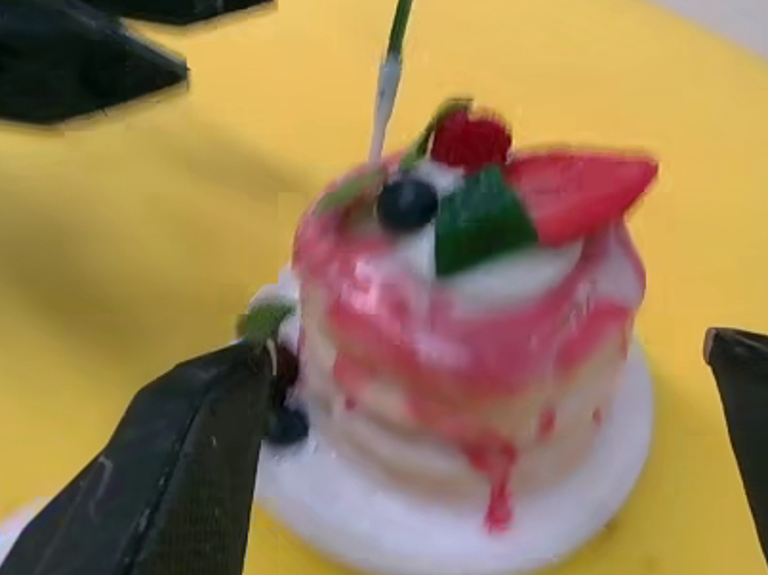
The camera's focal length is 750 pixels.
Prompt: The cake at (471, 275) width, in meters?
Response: 0.085

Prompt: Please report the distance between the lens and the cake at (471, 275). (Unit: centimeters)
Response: 16.4

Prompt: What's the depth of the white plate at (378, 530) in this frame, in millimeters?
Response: 187

